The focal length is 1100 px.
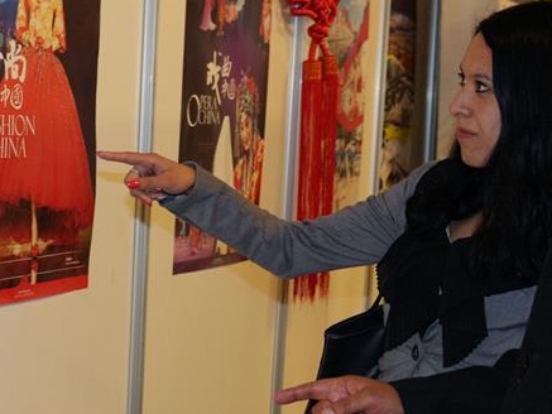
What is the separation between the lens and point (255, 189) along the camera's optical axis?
2.90 m

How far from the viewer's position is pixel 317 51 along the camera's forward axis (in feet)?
10.4

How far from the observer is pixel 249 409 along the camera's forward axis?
9.91ft

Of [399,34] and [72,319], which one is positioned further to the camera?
[399,34]

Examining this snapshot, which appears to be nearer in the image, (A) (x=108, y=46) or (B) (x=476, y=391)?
(B) (x=476, y=391)

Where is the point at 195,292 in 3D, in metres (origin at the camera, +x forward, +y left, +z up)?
(2.65, 0.20, -0.21)

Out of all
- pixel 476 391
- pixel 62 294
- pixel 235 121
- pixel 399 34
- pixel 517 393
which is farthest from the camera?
pixel 399 34

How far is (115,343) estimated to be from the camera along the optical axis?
2.31 meters

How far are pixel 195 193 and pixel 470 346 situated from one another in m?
0.57

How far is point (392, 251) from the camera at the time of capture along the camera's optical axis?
200 centimetres

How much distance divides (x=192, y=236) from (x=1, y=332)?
0.76m

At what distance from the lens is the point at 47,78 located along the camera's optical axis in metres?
1.95

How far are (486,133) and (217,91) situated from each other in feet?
3.06

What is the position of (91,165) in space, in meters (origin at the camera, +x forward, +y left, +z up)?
(2.14, 0.36, 0.08)

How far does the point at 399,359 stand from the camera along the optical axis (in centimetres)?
194

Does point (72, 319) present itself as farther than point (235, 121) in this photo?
No

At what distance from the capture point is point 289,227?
216cm

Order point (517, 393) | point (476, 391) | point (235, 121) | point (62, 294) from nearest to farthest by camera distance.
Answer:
point (517, 393)
point (476, 391)
point (62, 294)
point (235, 121)

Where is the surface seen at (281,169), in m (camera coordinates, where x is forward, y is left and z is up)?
(3.06, -0.01, 0.10)

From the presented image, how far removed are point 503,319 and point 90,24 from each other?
94 centimetres

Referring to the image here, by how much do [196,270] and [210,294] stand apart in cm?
12

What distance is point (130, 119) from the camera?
2282mm

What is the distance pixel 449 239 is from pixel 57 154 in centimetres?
73
